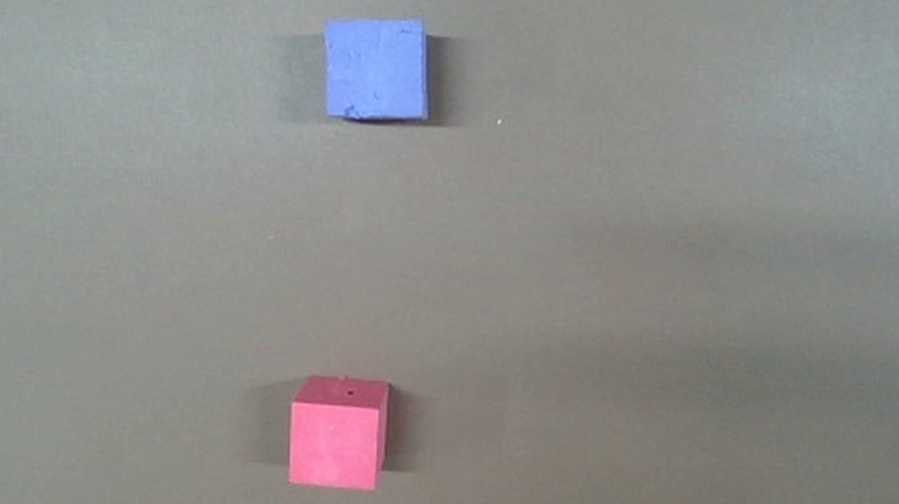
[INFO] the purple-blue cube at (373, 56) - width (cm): 6
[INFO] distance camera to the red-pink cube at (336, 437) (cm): 54
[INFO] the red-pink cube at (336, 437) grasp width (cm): 6
